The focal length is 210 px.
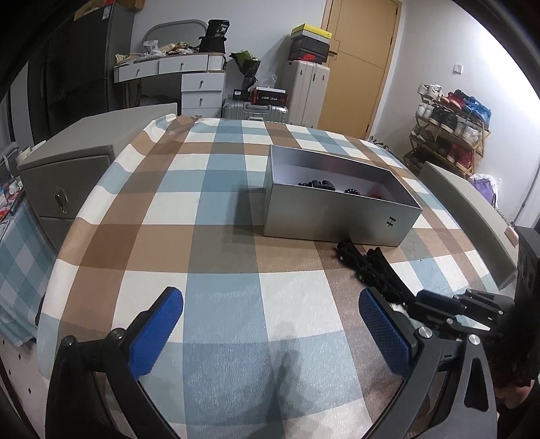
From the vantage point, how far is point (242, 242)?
8.16 inches

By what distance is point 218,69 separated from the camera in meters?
1.226

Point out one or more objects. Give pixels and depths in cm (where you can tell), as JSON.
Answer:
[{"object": "grey board", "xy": [473, 209]}, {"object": "grey cabinet", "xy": [64, 188]}, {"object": "silver open box", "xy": [337, 220], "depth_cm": 20.4}, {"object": "table", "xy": [202, 209], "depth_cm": 23.3}]

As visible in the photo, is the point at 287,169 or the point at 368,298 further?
the point at 287,169

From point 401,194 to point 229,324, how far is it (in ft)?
0.839

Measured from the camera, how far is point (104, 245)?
17.0 centimetres

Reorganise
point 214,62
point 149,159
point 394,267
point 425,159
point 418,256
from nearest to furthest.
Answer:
point 394,267 → point 418,256 → point 149,159 → point 214,62 → point 425,159

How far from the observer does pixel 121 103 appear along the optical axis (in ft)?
4.107

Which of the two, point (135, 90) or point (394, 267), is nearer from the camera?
point (394, 267)

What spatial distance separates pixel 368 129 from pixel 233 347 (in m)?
2.727

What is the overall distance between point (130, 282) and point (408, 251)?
0.325 meters

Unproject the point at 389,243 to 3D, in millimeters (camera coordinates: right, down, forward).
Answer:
(151, 16, 234)

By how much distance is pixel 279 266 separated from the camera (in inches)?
7.57

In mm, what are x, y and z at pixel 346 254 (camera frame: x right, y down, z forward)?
(78, 24, 203)

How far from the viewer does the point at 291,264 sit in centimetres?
19.6

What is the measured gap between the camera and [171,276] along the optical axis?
165mm

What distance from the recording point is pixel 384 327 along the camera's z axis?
76mm

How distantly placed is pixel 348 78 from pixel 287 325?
2.475 meters
